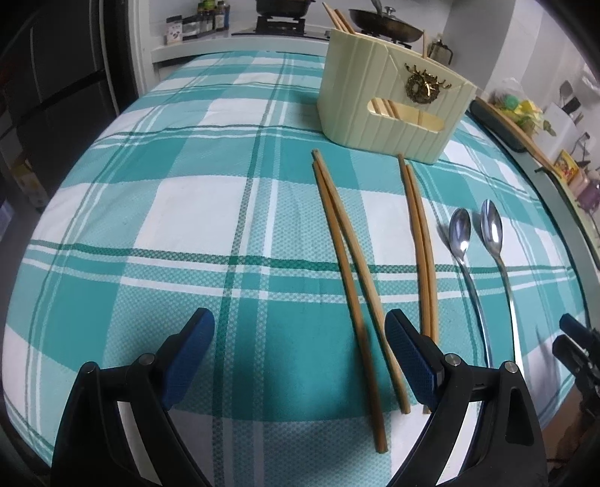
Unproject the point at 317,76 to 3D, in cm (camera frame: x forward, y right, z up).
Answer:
(38.4, 4.0, 35.6)

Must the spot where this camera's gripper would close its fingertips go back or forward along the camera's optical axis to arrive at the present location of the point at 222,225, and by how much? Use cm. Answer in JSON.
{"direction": "forward", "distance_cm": 2.8}

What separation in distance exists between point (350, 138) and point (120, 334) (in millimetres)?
267

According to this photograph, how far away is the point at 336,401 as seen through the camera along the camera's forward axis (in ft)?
0.346

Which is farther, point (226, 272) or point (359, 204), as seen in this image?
point (359, 204)

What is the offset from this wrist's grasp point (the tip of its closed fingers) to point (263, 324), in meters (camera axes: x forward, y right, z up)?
(-0.005, -0.019, -0.009)

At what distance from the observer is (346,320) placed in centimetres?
13.3

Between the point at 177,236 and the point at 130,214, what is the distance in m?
0.056

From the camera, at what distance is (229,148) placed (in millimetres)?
209

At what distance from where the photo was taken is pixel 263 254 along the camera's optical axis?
14.9 cm

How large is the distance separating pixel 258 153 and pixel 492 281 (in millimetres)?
261

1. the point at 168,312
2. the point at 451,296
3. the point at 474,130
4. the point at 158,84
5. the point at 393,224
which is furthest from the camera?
the point at 474,130

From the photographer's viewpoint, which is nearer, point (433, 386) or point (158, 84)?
point (433, 386)

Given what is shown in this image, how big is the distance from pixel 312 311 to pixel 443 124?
24.2cm

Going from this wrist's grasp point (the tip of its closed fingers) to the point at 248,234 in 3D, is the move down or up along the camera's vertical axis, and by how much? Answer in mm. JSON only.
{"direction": "up", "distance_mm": 44}

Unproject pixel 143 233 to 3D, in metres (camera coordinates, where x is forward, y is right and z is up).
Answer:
(0.147, -0.116, 0.011)

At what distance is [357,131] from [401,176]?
0.217 feet

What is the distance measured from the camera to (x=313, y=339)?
0.407 feet

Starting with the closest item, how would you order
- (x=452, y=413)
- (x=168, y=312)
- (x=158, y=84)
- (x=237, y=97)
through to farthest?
(x=452, y=413) < (x=168, y=312) < (x=237, y=97) < (x=158, y=84)

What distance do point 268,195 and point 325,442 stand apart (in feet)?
0.573

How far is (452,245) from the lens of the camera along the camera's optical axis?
0.547 ft

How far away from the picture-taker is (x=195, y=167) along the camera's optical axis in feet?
0.621

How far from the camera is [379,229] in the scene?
176 millimetres

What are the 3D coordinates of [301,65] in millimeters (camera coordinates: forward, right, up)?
(436, 9, 446)

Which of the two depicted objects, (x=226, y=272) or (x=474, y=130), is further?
(x=474, y=130)

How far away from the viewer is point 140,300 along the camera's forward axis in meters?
0.120

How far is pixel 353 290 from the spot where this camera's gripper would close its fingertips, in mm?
38
